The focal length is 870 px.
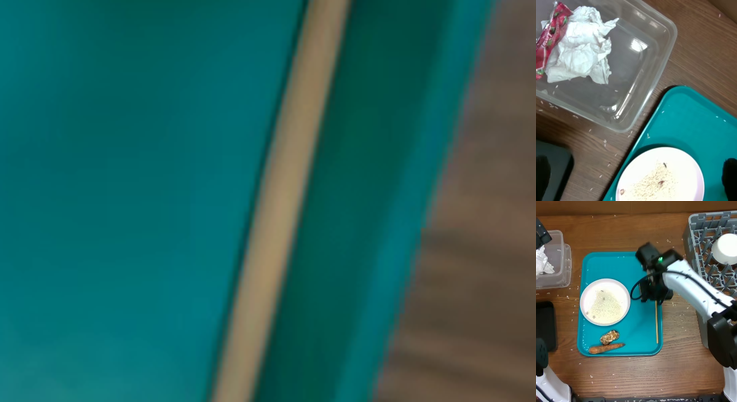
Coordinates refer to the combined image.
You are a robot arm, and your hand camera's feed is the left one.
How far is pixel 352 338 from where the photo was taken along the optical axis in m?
0.149

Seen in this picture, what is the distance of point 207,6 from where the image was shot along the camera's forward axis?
0.134 meters

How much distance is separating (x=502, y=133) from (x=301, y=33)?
35mm

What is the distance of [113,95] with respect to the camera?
0.137 m

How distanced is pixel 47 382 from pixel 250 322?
0.038m

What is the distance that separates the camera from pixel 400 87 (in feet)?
0.458

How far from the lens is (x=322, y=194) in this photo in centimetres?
14.5

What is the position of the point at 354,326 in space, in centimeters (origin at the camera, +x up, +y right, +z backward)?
(-2.1, 1.4, -14.9)

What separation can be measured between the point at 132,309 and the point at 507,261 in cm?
6.1

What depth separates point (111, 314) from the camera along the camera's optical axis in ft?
0.484

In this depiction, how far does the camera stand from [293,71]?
0.455 ft

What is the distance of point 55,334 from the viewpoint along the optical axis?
14.8 cm

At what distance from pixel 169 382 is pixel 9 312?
0.102 feet

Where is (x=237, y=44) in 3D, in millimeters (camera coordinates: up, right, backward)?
(24, -5, -136)
